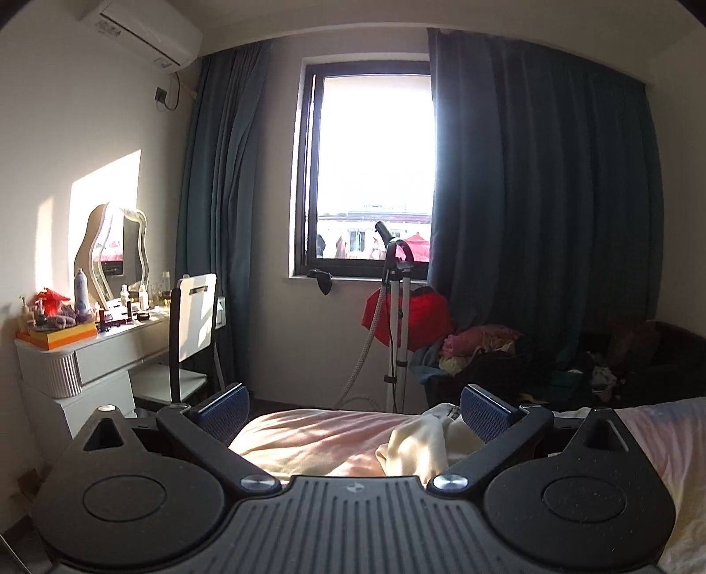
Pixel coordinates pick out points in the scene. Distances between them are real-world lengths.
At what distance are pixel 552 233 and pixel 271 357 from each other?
70.67 inches

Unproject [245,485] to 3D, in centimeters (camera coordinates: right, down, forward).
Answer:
(-2.4, 3.7, 6.0)

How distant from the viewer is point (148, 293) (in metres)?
1.201

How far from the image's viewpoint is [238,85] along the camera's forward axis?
5.126ft

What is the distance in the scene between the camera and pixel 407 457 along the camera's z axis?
44.9cm

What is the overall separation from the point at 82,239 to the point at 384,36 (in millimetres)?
2000

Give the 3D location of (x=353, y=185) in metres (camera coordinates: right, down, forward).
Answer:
(-0.018, -0.718, 1.829)

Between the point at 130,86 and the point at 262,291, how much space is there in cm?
146.2

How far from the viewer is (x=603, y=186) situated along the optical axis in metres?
1.420

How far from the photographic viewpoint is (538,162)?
4.808 ft

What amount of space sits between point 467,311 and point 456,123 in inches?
39.87

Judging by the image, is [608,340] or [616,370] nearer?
[616,370]

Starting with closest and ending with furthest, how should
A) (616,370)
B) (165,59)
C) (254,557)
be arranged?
1. (254,557)
2. (616,370)
3. (165,59)

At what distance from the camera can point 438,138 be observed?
5.032 feet

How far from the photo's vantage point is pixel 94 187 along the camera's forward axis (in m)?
1.111

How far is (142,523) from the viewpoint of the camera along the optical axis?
4.0cm

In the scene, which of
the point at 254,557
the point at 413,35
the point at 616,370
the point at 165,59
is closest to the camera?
the point at 254,557

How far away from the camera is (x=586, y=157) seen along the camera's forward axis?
4.577 ft

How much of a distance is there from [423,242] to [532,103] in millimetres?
1074

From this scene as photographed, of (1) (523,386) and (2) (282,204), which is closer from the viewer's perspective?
(1) (523,386)

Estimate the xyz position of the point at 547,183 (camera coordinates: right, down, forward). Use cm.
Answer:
(104.6, -68.6, 148.6)

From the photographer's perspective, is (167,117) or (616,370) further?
(167,117)

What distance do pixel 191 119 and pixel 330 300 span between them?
1.460 meters
